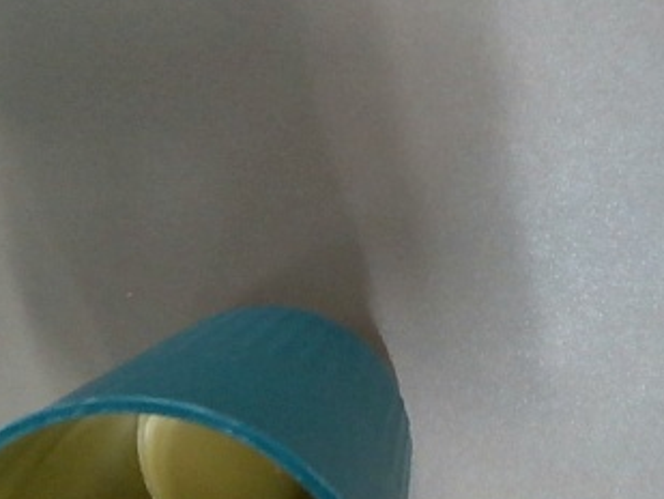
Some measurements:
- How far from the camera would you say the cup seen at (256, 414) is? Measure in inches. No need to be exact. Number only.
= 5
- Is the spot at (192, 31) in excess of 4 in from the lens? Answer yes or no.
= yes
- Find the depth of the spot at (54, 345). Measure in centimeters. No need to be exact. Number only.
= 24
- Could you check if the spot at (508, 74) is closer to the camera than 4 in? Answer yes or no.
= no
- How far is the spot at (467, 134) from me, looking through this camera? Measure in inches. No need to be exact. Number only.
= 8
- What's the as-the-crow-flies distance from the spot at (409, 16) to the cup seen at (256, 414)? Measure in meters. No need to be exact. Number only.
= 0.12
